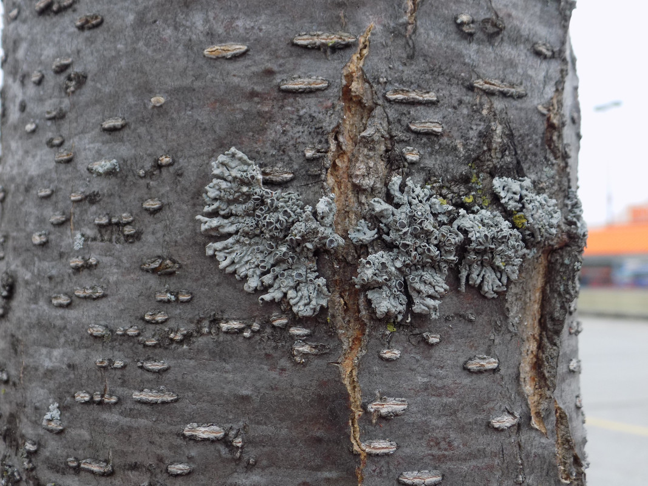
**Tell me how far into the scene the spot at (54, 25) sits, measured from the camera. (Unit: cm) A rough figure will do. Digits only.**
16

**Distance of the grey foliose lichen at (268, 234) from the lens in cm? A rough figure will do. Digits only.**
15

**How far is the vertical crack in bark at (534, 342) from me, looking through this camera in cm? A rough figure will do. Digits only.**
16

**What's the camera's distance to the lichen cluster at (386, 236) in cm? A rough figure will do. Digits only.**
15

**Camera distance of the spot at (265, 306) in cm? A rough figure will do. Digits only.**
15

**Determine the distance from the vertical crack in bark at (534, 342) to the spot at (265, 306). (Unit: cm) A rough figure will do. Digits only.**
5

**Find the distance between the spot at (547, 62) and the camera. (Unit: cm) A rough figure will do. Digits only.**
16

